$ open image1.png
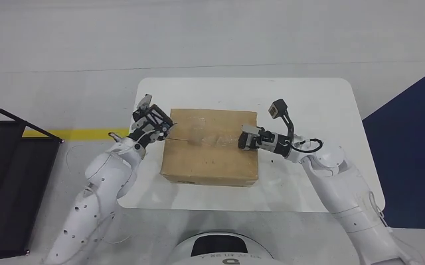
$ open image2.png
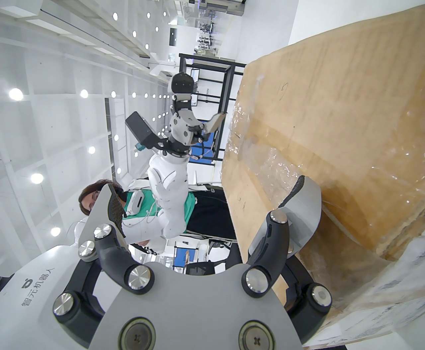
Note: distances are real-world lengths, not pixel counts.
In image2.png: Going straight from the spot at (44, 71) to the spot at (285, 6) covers 4.10 m.
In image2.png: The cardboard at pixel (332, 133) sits 0.09 m from the camera.
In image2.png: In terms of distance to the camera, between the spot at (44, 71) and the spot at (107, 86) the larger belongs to the spot at (107, 86).
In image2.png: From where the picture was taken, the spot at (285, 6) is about 1.70 m away.
